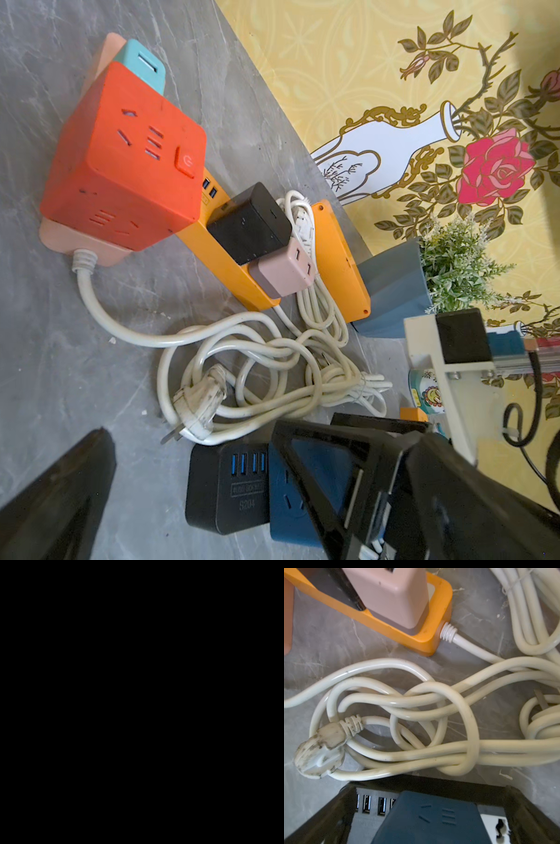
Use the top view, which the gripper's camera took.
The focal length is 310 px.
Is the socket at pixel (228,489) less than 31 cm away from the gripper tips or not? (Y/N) Y.
